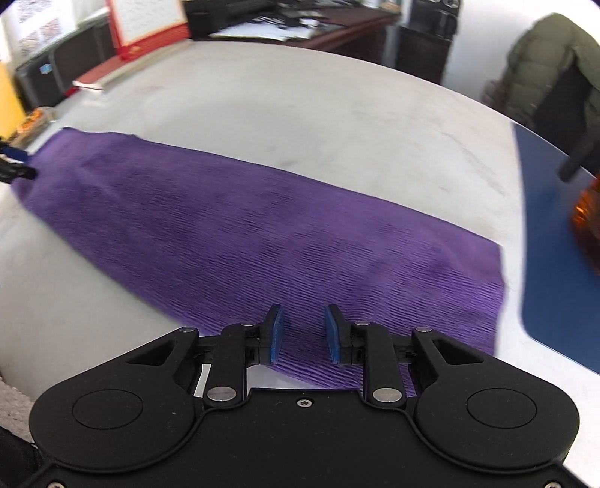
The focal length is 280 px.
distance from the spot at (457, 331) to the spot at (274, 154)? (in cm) 21.7
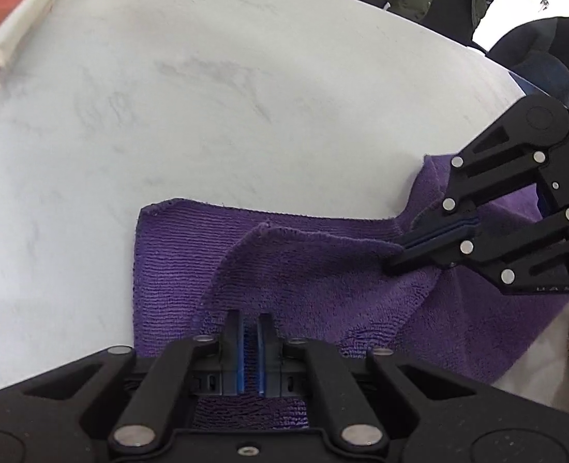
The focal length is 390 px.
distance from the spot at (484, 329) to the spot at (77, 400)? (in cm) 22.6
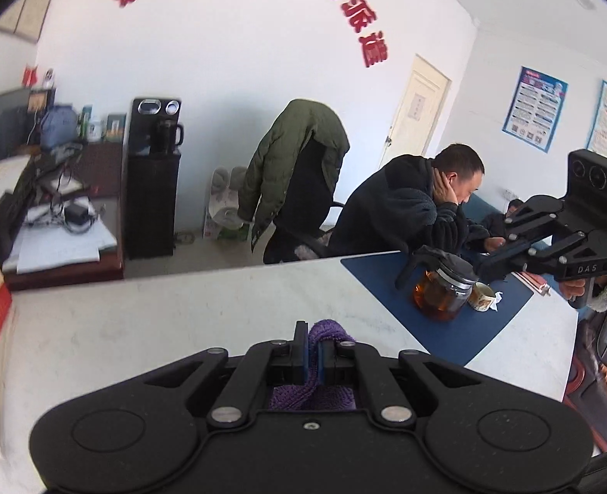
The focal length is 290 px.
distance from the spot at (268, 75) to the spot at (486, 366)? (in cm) 196.7
